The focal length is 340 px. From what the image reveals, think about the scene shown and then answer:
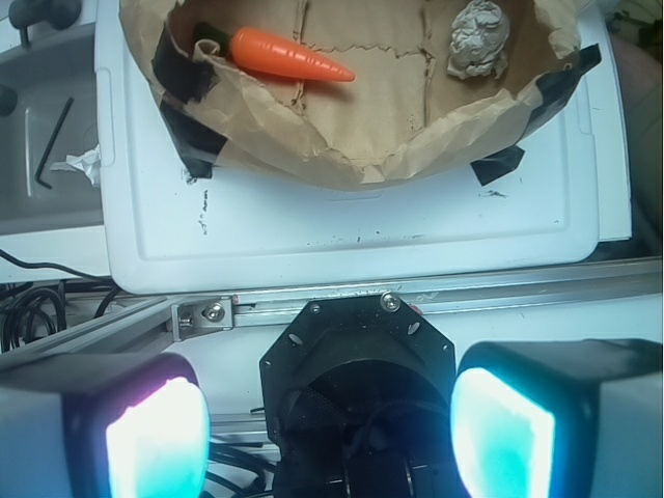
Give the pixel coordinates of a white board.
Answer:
(364,223)

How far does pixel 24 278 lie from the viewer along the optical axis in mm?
312

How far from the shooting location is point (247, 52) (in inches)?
9.70

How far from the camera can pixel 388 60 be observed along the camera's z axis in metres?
0.267

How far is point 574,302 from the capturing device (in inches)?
11.13

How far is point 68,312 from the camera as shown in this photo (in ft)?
1.011

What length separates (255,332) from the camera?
29.5 cm

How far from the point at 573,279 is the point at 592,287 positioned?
2.2 cm

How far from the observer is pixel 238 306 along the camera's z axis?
28.3 cm

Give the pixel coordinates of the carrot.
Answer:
[288, 55]

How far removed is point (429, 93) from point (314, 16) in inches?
4.38

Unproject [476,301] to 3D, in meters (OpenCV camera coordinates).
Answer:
(0.135, 0.040, 0.283)

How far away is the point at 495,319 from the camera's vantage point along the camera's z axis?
0.285m

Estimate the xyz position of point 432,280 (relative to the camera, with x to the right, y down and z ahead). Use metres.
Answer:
(0.096, 0.022, 0.281)

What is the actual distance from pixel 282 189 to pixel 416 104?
126 millimetres

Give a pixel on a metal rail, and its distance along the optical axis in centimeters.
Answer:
(436, 295), 28.3 centimeters
